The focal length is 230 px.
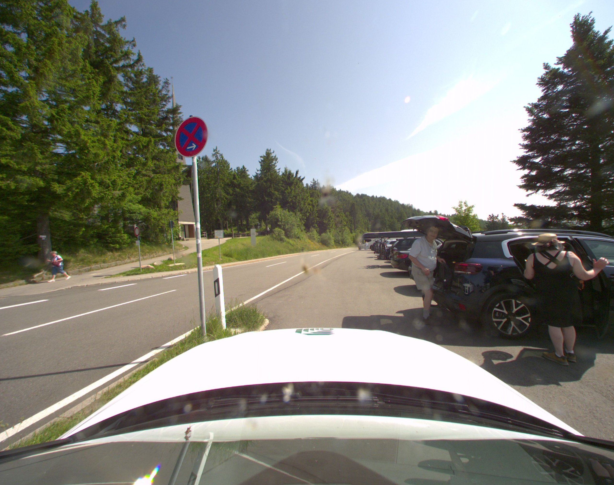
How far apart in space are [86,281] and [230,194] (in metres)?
50.4

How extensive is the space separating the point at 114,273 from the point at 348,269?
14557 mm

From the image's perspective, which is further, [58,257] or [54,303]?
[58,257]

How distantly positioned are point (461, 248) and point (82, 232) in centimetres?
2159

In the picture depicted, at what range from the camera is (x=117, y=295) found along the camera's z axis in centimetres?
788

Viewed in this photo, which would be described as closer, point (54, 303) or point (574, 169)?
point (54, 303)

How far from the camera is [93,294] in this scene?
809cm

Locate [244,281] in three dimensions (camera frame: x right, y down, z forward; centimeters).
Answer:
(-253, 156, 957)

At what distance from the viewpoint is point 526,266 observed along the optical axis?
3.02 meters

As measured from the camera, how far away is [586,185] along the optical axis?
32.7 feet

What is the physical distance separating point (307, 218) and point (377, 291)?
72.2 m

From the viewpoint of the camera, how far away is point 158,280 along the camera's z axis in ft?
37.9

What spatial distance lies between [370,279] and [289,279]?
10.6ft

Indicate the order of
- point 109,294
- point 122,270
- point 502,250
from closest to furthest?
point 502,250 → point 109,294 → point 122,270

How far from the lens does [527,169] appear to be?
12.6m

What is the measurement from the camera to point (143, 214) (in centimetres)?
1960

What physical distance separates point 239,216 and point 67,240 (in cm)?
4525

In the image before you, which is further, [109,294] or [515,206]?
[515,206]

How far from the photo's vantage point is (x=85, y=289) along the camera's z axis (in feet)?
31.6

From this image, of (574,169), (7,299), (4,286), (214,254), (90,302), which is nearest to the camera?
(90,302)

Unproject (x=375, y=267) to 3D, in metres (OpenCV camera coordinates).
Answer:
(3.75, 1.34, 12.78)

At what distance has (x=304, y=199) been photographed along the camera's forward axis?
179ft

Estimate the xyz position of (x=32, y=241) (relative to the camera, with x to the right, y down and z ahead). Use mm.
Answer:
(-17559, -100, 15313)
